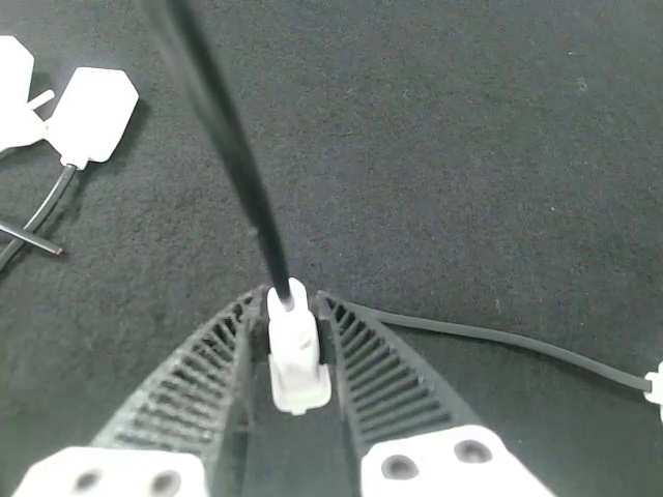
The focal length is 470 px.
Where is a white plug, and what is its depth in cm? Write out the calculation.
Pixel: (294, 352)
Edges: (270, 349), (318, 343)
Size in pixels = √((318 - 270)² + (349 - 343)²) = 48 px
Real size ≈ 1.2 cm
Distance from the camera = focal length × real size / size in pixels = 470 × 1.2 / 48 = 11.8 cm
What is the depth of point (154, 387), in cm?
9.2
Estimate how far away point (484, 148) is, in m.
0.248
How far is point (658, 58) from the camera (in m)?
0.271
